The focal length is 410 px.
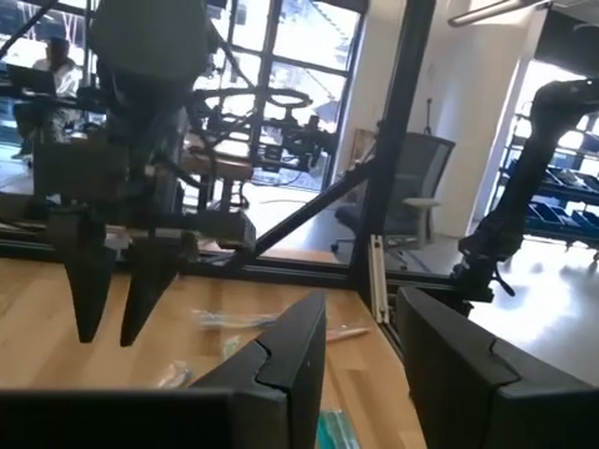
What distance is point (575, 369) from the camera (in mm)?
2190

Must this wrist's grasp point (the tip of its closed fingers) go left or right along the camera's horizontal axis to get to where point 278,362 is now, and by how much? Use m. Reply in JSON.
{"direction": "left", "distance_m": 0.021}

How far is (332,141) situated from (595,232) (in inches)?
150.92

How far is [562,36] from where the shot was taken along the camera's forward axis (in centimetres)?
415.7

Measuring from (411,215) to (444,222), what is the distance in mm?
2013

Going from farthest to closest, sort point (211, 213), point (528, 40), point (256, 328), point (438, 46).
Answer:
point (438, 46) → point (528, 40) → point (256, 328) → point (211, 213)

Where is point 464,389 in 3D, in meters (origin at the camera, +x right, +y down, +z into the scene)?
(0.027, 0.027, 0.065)

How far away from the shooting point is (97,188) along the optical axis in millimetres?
242

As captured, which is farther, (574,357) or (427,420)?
(574,357)

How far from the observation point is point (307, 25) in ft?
12.669

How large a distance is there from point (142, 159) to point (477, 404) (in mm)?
248

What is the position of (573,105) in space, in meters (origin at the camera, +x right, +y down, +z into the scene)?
(0.417, -0.182, 0.584)

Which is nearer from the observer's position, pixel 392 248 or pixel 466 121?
pixel 392 248

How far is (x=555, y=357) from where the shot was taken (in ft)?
7.539

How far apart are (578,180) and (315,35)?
328.8 centimetres

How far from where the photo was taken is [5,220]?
0.283 metres

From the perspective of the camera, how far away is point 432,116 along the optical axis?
4.196m

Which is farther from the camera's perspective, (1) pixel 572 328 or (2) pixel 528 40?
(2) pixel 528 40

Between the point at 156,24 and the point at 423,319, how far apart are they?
23.0cm

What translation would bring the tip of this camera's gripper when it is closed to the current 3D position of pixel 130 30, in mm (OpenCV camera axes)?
(-112, -128, 123)

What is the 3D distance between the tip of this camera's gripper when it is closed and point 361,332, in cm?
48.2

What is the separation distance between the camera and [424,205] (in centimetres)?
234.1

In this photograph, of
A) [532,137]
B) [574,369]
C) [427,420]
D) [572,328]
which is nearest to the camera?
[427,420]

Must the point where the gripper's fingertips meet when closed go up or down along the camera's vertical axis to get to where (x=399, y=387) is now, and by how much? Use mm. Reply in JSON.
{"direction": "down", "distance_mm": 171}

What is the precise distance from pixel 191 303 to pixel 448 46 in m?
4.303

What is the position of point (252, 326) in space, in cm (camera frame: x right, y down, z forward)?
(-6.1, 13.4, 53.8)

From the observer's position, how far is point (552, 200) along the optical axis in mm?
4368
